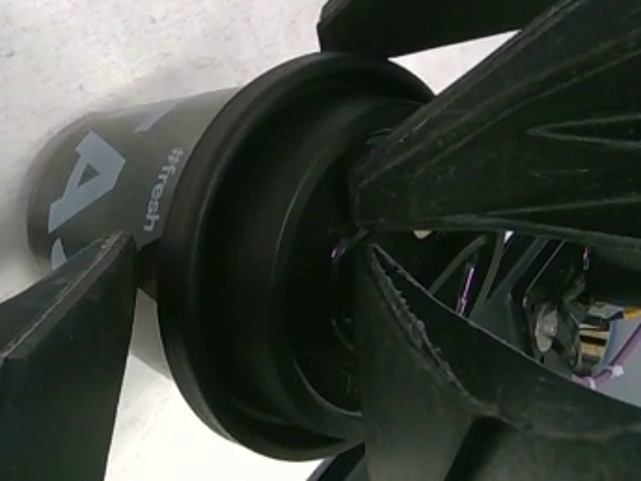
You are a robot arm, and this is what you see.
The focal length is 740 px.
Q: Tell me the distance from the viewpoint to the point at [150, 446]. Give it in inches.
A: approx. 9.9 in
Q: Tell me the distance from the viewpoint to the point at [32, 157]. Give it in inches.
A: approx. 8.0 in
Q: Tell me the distance from the viewpoint to the point at [576, 10]. Give it in inches.
A: approx. 4.3 in
Q: Tell me the distance from the viewpoint to the point at [438, 27]. Give it in inches.
A: approx. 6.6 in
Q: Tell me the distance from the viewpoint to the point at [425, 357]. Give it in inches.
A: approx. 3.5 in
Q: Tell me the distance from the viewpoint to the point at [481, 388]. Give it in inches.
A: approx. 3.1 in
